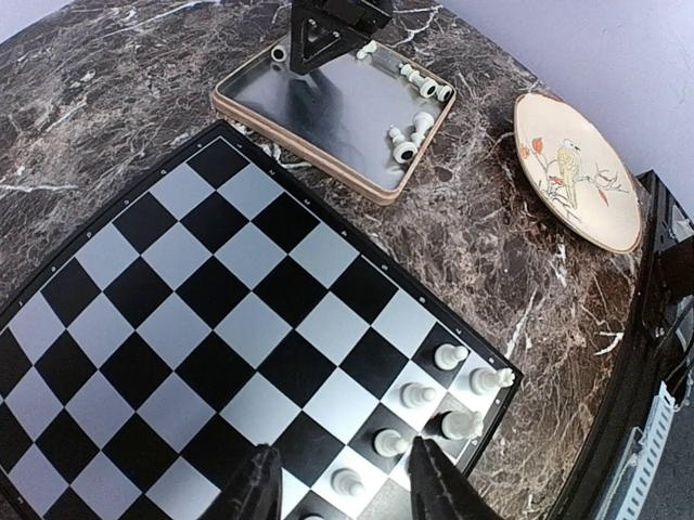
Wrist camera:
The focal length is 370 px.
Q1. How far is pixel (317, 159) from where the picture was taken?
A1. About 26.4 centimeters.

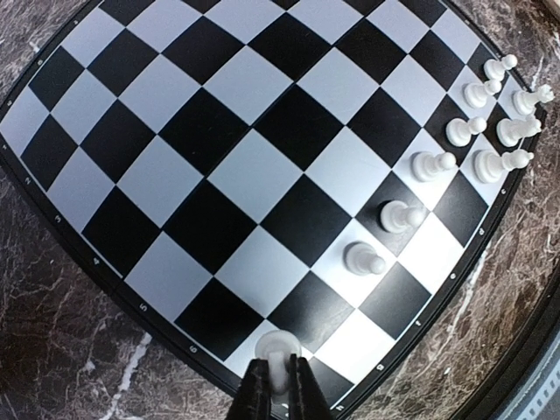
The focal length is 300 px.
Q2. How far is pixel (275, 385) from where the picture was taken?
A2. About 8.2 centimeters.

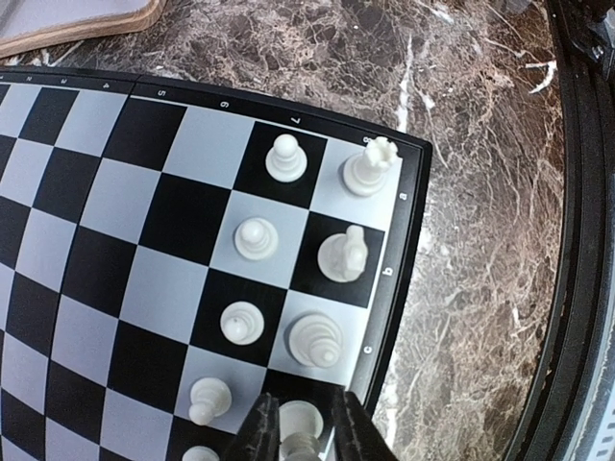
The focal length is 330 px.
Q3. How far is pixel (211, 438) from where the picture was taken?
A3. About 11.2 centimeters.

